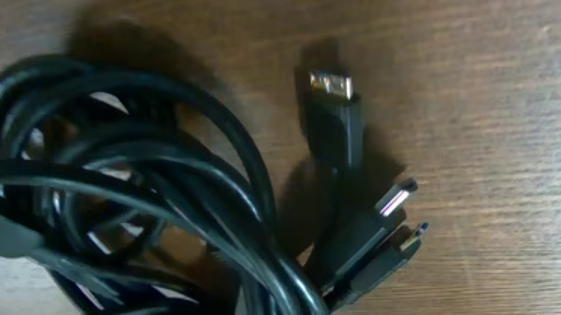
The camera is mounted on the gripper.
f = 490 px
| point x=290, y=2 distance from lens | 13 centimeters |
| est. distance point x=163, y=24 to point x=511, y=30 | 9 centimeters |
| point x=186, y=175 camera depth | 12 centimeters |
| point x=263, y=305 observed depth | 13 centimeters |
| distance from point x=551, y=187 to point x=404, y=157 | 4 centimeters |
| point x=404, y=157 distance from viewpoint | 14 centimeters |
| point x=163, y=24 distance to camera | 14 centimeters |
